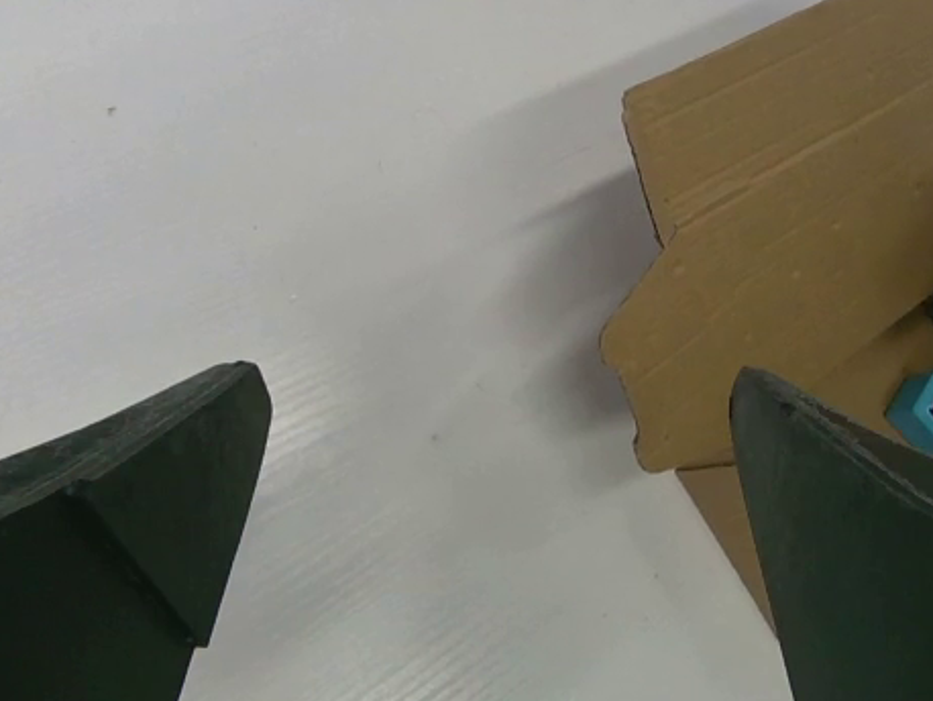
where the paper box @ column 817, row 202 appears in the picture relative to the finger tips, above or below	Above
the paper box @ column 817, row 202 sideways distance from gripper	118 millimeters to the right
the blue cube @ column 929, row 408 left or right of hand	Right
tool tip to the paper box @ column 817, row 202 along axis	140 millimeters
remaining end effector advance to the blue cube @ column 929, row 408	113 millimeters
